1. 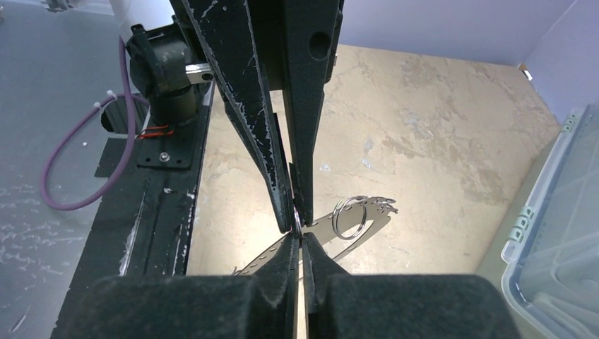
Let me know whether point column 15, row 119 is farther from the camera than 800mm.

no

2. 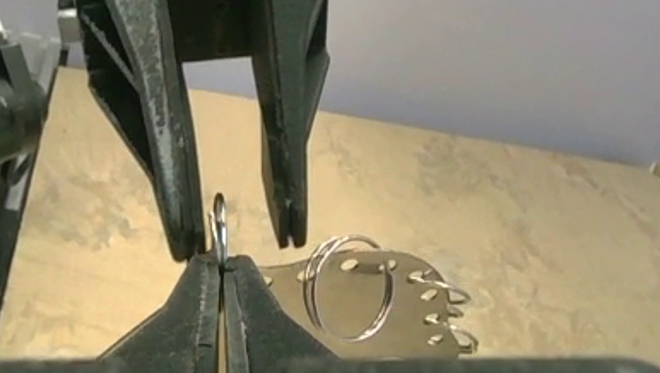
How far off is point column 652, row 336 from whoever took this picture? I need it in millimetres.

693

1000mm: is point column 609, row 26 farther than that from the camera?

no

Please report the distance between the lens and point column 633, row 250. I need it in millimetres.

794

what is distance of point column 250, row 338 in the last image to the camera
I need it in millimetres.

94

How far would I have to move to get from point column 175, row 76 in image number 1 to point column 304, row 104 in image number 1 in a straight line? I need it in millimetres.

304

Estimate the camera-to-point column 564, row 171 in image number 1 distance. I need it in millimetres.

374

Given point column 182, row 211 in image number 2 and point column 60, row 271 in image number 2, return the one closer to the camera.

point column 182, row 211 in image number 2

